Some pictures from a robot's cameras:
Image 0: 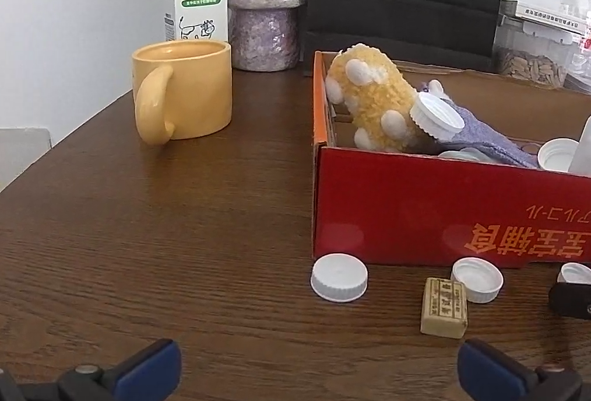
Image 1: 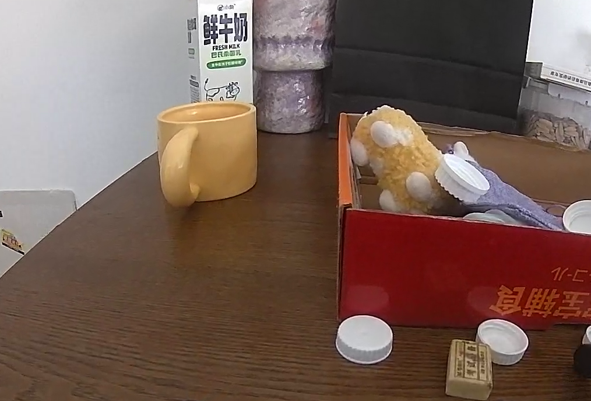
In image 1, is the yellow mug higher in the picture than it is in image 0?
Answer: no
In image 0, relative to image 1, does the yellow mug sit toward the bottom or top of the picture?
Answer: top
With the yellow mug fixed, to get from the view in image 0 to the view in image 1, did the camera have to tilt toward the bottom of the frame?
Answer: no
